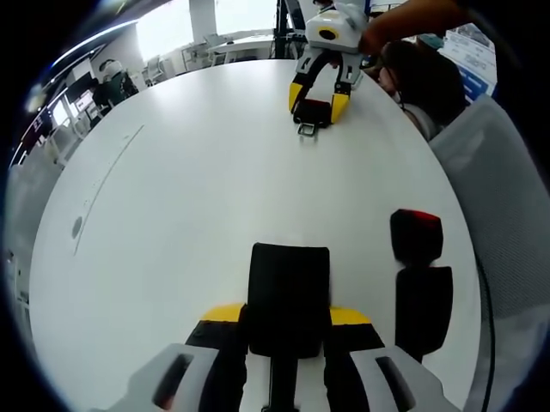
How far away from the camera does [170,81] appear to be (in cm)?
39.7

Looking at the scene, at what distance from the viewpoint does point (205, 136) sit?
0.717 feet

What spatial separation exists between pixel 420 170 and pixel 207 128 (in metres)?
0.317

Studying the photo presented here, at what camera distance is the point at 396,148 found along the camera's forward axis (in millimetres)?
217

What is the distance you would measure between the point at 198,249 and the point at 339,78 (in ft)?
0.926

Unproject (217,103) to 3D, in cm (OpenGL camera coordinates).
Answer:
(-11.8, 20.9, -26.8)

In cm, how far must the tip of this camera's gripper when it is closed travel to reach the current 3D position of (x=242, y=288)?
3.9

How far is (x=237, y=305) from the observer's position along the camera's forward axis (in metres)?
0.101

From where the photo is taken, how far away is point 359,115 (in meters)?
0.253

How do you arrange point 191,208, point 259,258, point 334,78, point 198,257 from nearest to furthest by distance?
point 259,258 → point 198,257 → point 191,208 → point 334,78

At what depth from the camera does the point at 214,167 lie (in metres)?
0.190

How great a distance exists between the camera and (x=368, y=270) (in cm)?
14.0

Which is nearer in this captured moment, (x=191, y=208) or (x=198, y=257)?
(x=198, y=257)

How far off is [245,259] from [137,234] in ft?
0.423

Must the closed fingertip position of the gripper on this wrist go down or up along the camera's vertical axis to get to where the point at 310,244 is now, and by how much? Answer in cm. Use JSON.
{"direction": "up", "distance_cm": 3.7}

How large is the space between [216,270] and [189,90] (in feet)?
1.432

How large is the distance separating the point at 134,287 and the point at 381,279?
234mm

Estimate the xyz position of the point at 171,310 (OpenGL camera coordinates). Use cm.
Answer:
(-9.6, -7.9, -12.0)

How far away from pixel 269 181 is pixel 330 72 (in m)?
0.438

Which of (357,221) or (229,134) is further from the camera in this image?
(229,134)

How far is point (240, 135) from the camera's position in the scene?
21.7 cm

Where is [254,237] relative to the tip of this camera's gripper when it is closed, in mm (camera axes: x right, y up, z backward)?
(-27, 42, -38)

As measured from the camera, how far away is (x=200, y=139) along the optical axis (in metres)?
0.216

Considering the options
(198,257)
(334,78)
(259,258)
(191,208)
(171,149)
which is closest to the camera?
(259,258)

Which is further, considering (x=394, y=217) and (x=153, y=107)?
(x=153, y=107)

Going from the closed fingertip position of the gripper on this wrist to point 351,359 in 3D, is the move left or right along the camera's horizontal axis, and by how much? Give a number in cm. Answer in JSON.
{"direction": "right", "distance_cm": 2.3}

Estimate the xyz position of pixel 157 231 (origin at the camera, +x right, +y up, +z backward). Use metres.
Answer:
(-0.127, -0.013, -0.153)
